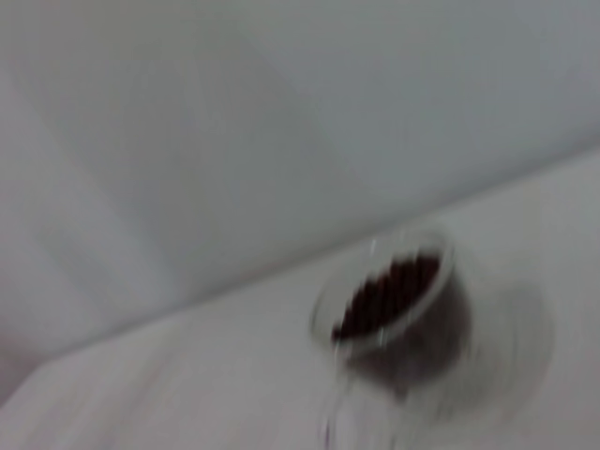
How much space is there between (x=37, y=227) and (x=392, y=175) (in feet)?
1.409

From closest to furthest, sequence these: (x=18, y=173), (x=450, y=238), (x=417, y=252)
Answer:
(x=417, y=252) → (x=450, y=238) → (x=18, y=173)

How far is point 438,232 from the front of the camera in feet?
1.479

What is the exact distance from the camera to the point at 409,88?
437mm

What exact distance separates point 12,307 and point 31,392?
120 millimetres

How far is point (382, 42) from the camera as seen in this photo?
422mm

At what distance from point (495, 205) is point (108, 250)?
43.8 cm

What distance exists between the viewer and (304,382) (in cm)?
40.2

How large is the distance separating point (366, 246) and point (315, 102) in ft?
0.449

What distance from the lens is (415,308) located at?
0.841 ft

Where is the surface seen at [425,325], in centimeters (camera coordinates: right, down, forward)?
(5.5, 4.6, 26.1)

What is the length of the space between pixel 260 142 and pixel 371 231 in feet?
0.427

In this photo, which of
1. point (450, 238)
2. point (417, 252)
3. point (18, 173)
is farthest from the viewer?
point (18, 173)

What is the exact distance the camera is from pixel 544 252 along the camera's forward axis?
13.81 inches

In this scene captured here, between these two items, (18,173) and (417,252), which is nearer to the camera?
(417,252)

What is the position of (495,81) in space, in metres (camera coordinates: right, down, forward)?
(0.137, -0.105, 0.415)

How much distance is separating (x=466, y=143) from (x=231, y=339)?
0.891 ft

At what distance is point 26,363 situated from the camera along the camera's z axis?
33.88 inches

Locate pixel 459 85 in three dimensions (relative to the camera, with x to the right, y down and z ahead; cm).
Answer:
(11.4, -10.5, 42.5)

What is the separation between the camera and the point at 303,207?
0.536 m

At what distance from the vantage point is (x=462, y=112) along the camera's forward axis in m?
0.436

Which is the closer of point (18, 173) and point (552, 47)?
point (552, 47)

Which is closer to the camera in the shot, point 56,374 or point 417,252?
point 417,252
